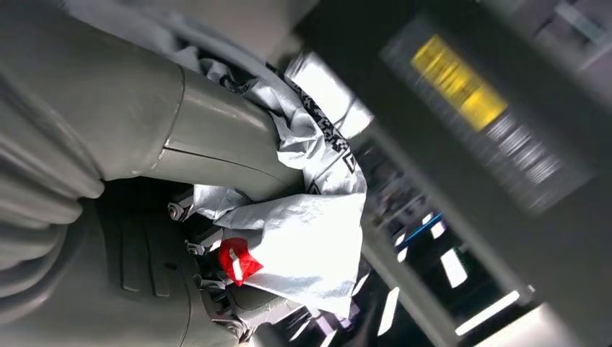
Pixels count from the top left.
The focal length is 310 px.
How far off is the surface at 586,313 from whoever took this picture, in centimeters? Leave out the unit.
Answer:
24.3
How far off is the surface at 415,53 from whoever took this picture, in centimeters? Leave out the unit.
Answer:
28.9
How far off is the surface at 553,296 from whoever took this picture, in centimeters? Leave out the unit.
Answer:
24.9
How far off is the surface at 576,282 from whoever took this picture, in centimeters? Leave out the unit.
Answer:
24.5
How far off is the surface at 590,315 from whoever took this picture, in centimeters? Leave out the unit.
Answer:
24.2
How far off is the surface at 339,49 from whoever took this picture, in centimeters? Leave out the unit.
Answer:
30.9
